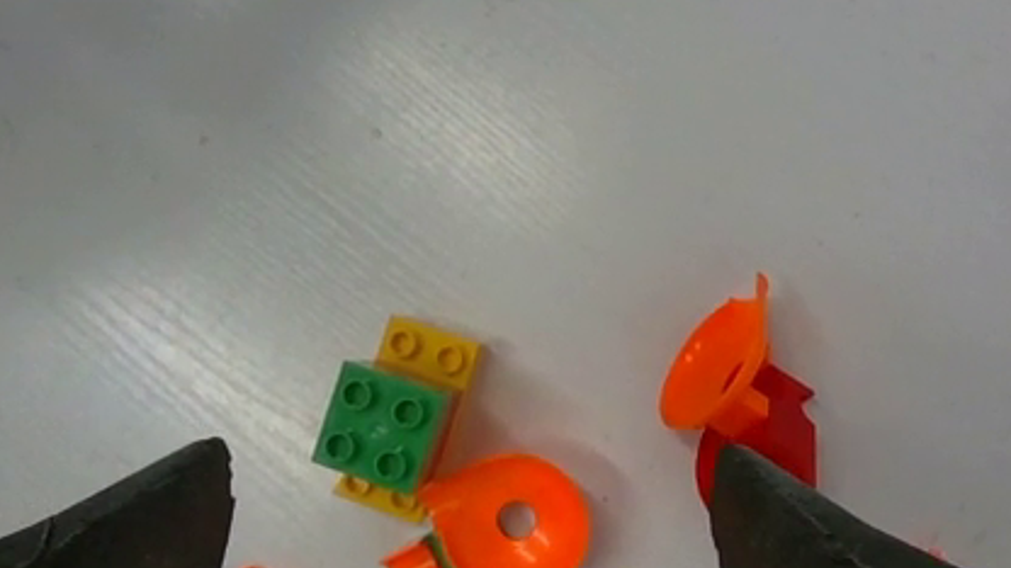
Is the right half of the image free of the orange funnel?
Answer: no
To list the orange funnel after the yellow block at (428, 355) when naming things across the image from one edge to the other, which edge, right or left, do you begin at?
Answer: left
